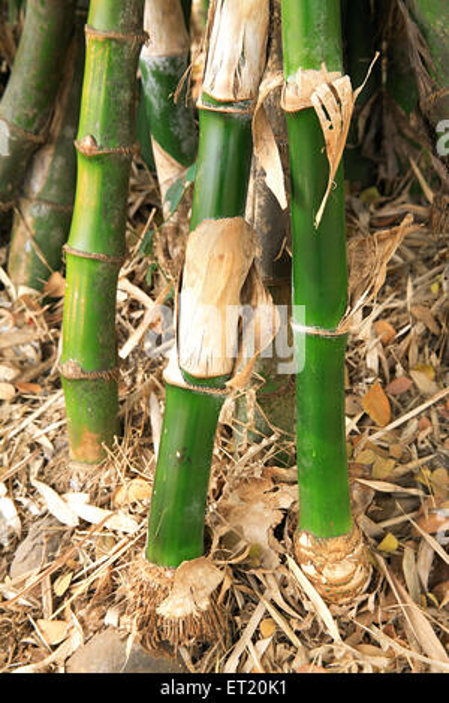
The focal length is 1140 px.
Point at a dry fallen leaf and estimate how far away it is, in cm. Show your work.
Position in the image: (377, 406)
Edge pixels: (371, 388), (383, 427)
Size in the image = √((383 − 371)² + (427 − 388)²) = 41 px
Physical size ≈ 5.2 cm
Depth = focal length × physical size ÷ size in the image = 1140 × 5.2 ÷ 41 = 144.6 cm
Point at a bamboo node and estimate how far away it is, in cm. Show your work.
Position in the image: (334, 564)
Edge pixels: (295, 534), (365, 588)
Size in the image = √((365 − 295)² + (588 − 534)²) = 88 px
Physical size ≈ 9.8 cm
Depth = focal length × physical size ÷ size in the image = 1140 × 9.8 ÷ 88 = 127.0 cm
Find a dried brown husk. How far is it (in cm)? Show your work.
Position in the image: (223, 302)
Edge pixels: (223, 219), (229, 386)
Size in the image = √((229 − 223)² + (386 − 219)²) = 167 px
Physical size ≈ 17.2 cm
Depth = focal length × physical size ÷ size in the image = 1140 × 17.2 ÷ 167 = 117.4 cm
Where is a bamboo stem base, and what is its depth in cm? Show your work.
Position in the image: (175, 606)
Edge pixels: (129, 579), (226, 634)
Size in the image = √((226 − 129)² + (634 − 579)²) = 112 px
Physical size ≈ 12.3 cm
Depth = focal length × physical size ÷ size in the image = 1140 × 12.3 ÷ 112 = 125.2 cm
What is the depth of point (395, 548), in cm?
134.4
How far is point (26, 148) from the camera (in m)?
1.645
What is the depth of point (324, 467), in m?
1.223
